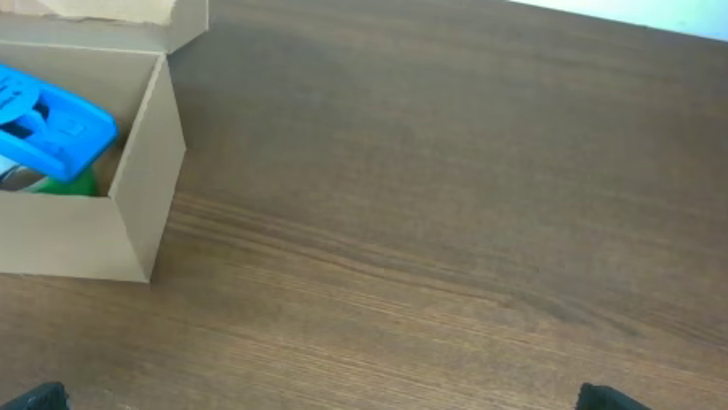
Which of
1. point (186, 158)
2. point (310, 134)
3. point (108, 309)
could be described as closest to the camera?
point (108, 309)

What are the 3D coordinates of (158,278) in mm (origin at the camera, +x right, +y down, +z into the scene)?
(-150, 54, 372)

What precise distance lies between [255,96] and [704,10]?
52.8 centimetres

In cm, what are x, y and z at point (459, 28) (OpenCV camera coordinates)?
(10.7, -20.0, 60.6)

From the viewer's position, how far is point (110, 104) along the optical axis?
0.399 metres

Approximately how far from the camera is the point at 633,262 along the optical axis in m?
0.434

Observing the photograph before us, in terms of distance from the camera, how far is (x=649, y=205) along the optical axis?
47.5cm

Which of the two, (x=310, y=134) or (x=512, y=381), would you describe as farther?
(x=310, y=134)

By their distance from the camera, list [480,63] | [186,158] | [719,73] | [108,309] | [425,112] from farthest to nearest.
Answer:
[719,73] → [480,63] → [425,112] → [186,158] → [108,309]

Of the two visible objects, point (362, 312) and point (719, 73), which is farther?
point (719, 73)

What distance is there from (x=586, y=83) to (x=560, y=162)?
0.130 m

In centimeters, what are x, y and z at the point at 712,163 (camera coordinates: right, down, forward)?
(32.9, -3.9, 51.7)

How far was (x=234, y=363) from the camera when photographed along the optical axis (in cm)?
34.2

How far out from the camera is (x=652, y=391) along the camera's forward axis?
37.0 centimetres

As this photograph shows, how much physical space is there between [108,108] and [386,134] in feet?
0.784

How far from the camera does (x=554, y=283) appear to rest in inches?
16.25

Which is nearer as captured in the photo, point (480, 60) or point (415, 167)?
point (415, 167)

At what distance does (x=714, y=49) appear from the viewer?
2.093 feet

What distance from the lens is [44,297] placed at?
0.351 meters

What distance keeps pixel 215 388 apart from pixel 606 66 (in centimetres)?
52.0

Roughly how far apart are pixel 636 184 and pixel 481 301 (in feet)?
0.669

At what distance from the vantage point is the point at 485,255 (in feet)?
1.379

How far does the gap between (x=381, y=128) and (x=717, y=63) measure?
0.413 m
